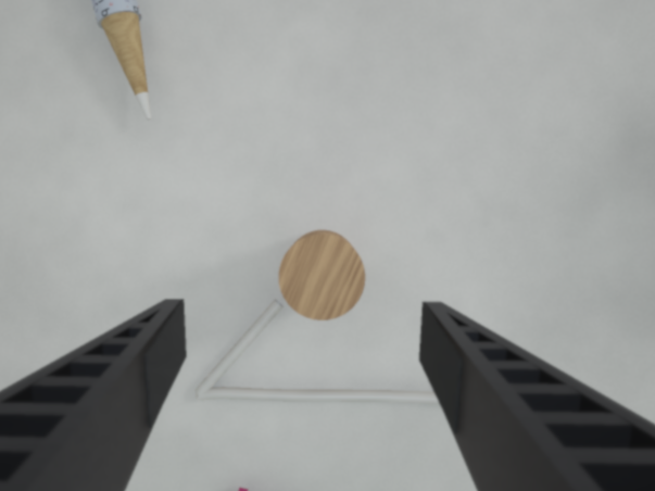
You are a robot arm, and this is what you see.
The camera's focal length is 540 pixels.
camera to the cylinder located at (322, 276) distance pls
18.6 cm.
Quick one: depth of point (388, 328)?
It's about 22.8 cm away.
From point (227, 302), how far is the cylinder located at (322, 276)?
Somewhere around 5.9 cm.
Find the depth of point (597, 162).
22.4 cm from the camera.
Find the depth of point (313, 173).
The depth is 22.3 cm.
